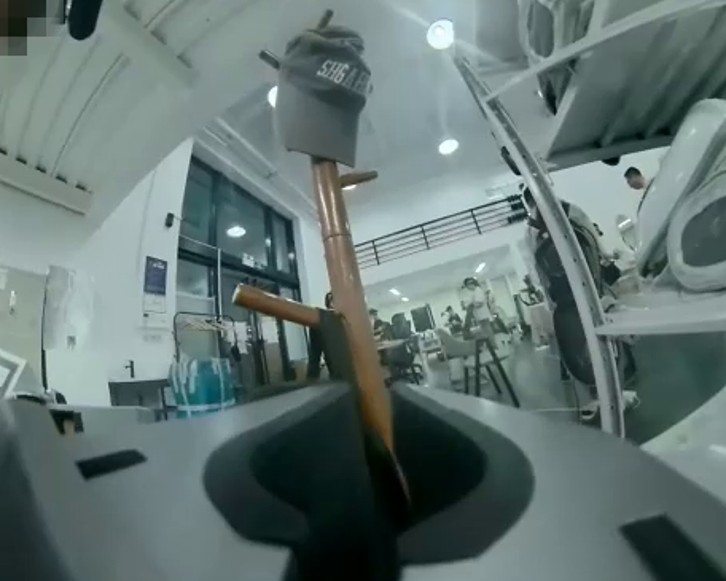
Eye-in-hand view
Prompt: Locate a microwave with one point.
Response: microwave not found

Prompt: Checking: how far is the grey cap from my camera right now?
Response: 0.220 m

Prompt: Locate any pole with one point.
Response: x=339, y=280

